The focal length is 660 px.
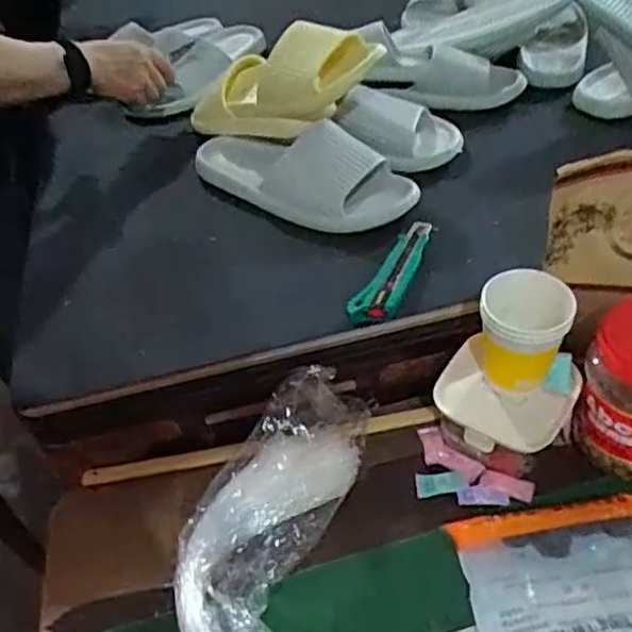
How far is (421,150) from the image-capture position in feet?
2.636

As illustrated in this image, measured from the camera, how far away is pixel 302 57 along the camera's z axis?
0.726 meters

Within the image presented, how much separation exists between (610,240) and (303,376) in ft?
0.949

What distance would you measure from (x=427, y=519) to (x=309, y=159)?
399mm

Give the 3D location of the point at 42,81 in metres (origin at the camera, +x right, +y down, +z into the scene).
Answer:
(-0.299, -0.256, 0.723)

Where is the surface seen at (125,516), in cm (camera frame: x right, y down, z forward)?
(-17.3, 18.2, 60.1)

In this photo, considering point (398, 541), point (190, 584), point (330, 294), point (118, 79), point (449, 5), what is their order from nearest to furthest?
point (190, 584), point (398, 541), point (330, 294), point (118, 79), point (449, 5)

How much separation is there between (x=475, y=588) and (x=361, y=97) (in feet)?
1.735

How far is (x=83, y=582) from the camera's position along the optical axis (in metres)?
0.560

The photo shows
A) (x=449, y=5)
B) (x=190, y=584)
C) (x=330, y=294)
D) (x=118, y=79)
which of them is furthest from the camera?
(x=449, y=5)

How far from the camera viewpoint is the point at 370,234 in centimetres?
70.6

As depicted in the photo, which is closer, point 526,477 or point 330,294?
point 526,477

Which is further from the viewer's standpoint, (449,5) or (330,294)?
(449,5)

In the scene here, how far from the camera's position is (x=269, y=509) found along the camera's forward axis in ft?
1.833

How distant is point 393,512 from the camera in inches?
22.98

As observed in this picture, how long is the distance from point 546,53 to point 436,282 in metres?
0.526

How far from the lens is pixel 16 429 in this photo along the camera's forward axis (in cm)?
150.4

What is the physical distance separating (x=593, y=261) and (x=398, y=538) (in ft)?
0.971

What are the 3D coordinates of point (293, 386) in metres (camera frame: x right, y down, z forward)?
(-0.020, 0.063, 0.587)

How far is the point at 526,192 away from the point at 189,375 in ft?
1.526

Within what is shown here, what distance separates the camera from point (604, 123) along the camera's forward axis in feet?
2.824

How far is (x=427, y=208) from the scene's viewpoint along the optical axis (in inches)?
28.96
